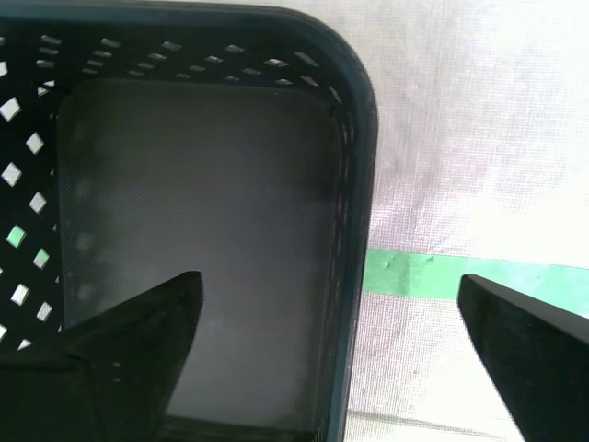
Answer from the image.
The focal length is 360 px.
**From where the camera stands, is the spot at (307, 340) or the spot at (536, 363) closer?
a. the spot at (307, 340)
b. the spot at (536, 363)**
b

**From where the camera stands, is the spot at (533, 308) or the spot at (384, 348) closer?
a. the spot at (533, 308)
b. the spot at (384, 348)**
a

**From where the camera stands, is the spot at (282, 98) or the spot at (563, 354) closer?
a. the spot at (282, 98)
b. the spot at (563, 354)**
b

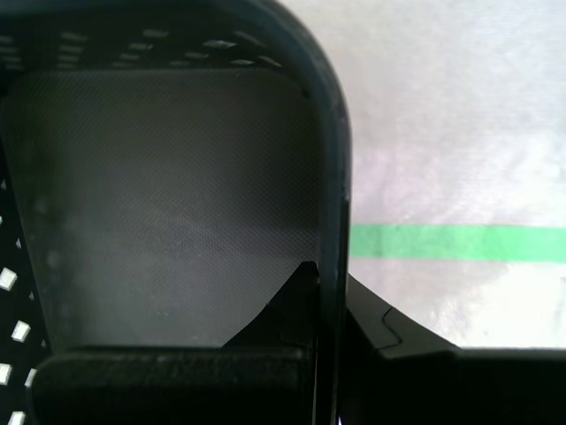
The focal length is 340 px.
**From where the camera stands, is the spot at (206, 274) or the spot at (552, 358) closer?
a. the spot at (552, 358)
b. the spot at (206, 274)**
a

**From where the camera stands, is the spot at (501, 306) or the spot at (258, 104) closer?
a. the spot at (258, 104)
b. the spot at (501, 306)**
a

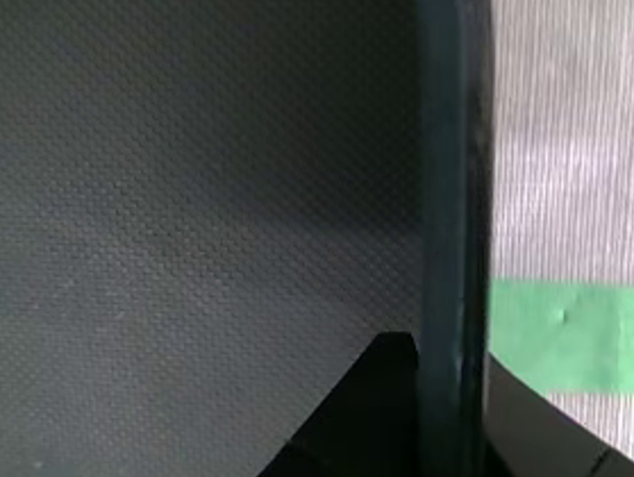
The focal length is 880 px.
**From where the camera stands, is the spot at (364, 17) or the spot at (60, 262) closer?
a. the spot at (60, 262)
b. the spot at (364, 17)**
b

